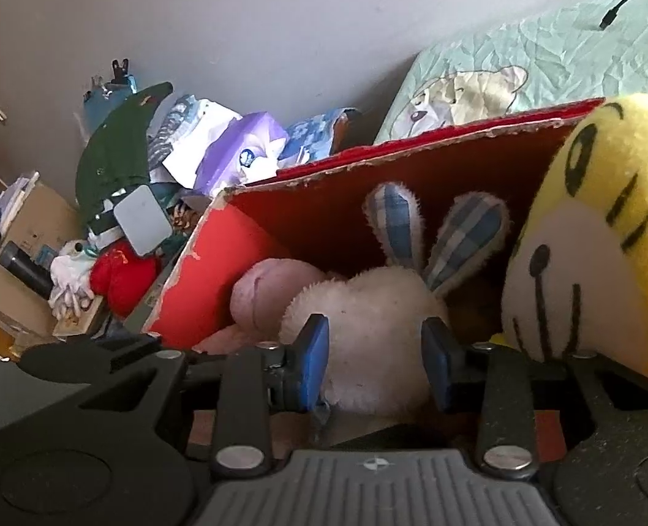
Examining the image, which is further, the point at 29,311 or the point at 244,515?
the point at 29,311

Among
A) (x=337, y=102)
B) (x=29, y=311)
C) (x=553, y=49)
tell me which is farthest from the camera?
(x=29, y=311)

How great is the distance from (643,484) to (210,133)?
26.35 inches

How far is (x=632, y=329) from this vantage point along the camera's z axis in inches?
3.20

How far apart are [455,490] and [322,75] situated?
70.2 cm

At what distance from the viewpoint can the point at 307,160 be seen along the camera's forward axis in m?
0.57

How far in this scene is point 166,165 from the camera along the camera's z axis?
0.60m

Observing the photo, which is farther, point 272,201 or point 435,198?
point 272,201

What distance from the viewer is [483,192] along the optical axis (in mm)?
194

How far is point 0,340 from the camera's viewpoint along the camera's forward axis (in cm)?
268.7

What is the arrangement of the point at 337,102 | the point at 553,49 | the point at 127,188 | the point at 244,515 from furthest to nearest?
the point at 337,102, the point at 127,188, the point at 553,49, the point at 244,515

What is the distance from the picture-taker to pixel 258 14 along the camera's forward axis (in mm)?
615

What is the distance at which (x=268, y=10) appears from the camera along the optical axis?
0.60 metres

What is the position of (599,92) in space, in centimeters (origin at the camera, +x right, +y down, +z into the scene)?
(23.2, -14.2, 31.5)

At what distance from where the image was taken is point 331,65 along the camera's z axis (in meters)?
0.65

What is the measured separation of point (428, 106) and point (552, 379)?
43.2 centimetres

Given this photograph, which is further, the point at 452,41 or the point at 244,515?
the point at 452,41

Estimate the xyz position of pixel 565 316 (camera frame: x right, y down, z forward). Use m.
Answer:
(0.063, 0.015, 0.108)

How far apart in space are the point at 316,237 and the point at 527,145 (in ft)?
0.53

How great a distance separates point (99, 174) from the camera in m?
0.66

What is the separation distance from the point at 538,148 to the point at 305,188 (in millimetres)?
132

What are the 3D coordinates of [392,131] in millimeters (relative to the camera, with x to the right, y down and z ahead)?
(73, -140, 472)

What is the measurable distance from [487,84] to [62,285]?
0.73m
